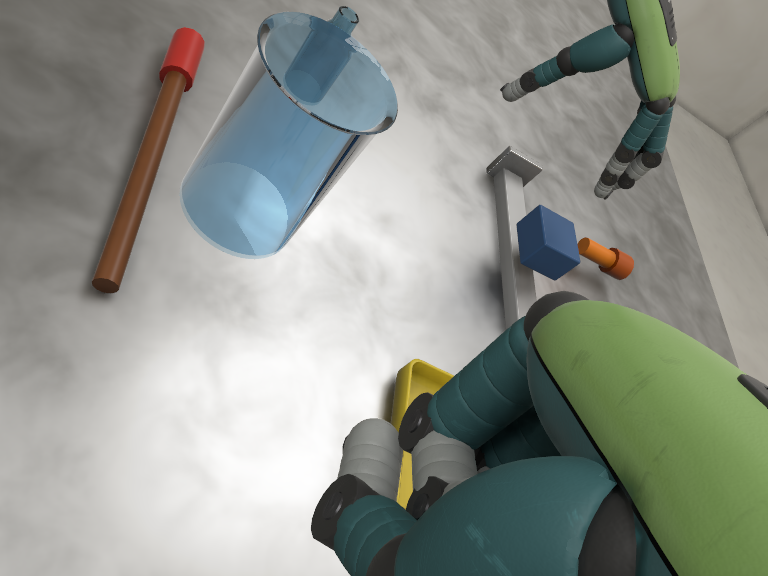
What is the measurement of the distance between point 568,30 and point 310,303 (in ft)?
2.786

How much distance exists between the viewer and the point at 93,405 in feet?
1.216

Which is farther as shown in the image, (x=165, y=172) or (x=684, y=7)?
(x=684, y=7)

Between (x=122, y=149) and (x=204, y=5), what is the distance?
21.1 cm

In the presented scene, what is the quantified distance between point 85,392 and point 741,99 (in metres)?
4.532

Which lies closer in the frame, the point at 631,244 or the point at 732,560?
the point at 732,560

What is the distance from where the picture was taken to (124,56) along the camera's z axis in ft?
1.706

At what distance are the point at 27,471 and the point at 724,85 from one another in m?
4.467

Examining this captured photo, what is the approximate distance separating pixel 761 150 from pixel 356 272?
4.279 meters

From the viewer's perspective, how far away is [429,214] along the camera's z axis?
637mm

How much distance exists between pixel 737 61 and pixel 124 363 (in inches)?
170.25

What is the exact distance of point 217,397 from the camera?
0.415 meters

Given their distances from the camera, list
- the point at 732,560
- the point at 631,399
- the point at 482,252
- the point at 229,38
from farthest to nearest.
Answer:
the point at 482,252 > the point at 229,38 > the point at 631,399 > the point at 732,560

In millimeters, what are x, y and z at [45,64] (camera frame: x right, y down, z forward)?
(-241, -159, 473)

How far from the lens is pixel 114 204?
44.6 centimetres

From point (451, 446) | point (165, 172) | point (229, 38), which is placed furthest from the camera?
point (229, 38)

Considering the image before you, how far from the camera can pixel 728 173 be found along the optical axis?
396.5 cm

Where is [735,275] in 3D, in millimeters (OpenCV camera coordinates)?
(1706, -61, 3223)

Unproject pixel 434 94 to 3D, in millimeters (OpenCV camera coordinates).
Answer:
(58, -221, 759)

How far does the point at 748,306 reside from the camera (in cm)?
311.9

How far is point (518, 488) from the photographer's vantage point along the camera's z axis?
9.9cm

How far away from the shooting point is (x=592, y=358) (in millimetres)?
113

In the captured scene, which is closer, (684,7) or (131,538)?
(131,538)
